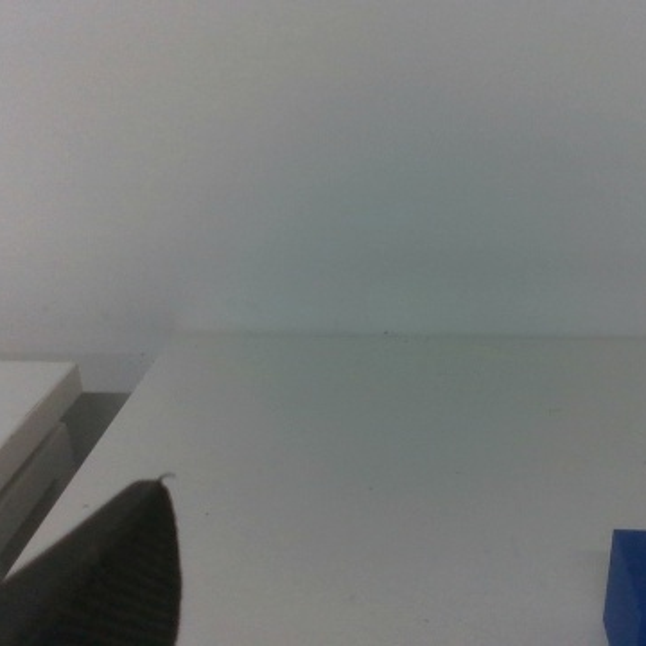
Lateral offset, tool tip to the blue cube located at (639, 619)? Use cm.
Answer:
8.9 to the right
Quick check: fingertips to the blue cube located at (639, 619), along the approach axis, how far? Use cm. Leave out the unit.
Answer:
15.1
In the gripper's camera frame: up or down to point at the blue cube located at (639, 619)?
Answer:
down
